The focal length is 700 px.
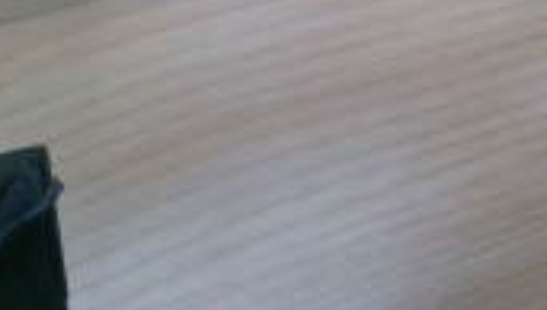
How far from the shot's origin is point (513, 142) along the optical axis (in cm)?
17.0

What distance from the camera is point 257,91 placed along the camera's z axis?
0.176 metres

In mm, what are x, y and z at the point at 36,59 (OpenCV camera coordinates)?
(-58, -24, 178)

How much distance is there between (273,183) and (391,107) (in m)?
0.037

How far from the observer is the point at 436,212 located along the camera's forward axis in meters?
0.160

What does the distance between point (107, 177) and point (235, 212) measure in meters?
0.031

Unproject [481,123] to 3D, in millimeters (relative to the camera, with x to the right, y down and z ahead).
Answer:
(53, -8, 173)

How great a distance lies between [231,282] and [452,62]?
83 mm

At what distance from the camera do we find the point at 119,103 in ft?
0.567

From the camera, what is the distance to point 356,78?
0.585ft

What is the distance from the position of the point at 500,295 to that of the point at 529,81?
0.062m

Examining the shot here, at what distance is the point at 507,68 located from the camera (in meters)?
0.181

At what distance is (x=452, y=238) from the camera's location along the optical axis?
0.157m

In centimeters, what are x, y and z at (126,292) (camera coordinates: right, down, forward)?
(-3.1, 2.9, 14.9)

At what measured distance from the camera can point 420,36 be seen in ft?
0.609

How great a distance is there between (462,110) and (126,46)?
3.43 inches

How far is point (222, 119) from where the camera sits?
0.563 ft
